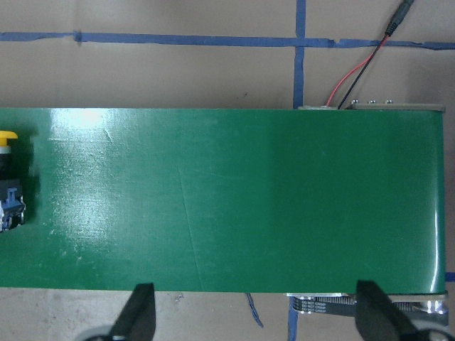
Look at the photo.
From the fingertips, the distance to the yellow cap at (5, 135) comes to 23.9 cm.
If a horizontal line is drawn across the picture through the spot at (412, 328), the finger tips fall above it.
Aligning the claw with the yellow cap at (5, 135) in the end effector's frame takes 19.6 cm to the left and 7.6 cm up.
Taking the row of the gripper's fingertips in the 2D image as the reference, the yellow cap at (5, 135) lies above it.
